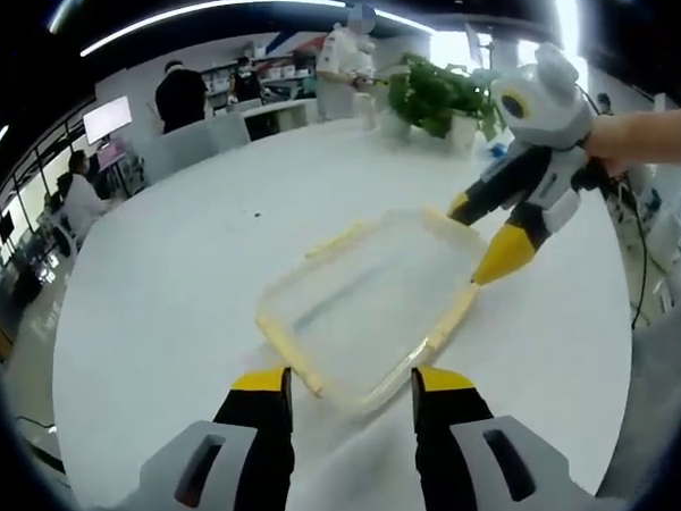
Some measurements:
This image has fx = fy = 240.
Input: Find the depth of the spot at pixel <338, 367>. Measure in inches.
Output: Close to 7.0 inches.
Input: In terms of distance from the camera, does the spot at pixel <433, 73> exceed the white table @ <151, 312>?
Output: yes
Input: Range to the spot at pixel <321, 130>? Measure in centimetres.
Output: 88.0 centimetres, roughly.
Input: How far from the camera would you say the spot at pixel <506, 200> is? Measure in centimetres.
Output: About 18.1 centimetres.
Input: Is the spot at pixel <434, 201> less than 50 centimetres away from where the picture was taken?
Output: yes
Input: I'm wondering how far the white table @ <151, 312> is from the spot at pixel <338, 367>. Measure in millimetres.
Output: Looks like 247 millimetres.
